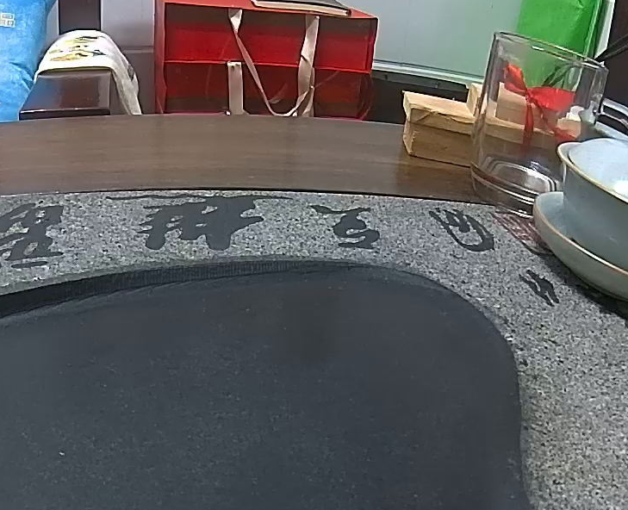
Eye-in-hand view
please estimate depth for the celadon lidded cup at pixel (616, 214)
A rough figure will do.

28 centimeters

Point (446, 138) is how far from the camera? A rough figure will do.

43 centimeters

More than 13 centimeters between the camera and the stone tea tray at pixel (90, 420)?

yes

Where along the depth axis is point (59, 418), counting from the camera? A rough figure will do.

17 centimeters

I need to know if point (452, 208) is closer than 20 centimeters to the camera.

no

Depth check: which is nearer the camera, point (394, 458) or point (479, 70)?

point (394, 458)

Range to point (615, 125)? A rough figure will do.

38 centimeters

